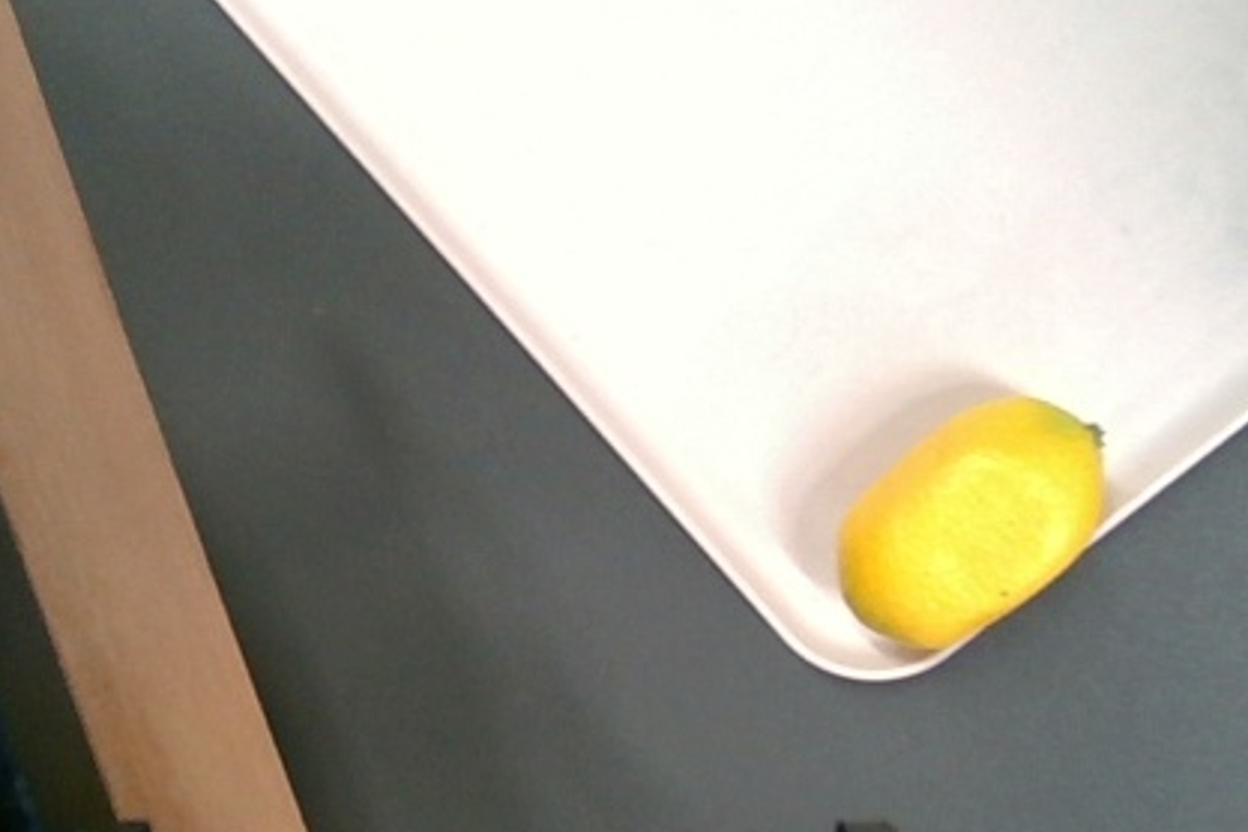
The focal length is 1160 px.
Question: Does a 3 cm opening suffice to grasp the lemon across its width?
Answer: nope

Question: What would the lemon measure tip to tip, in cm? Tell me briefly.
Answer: Around 8.3 cm, longest side.

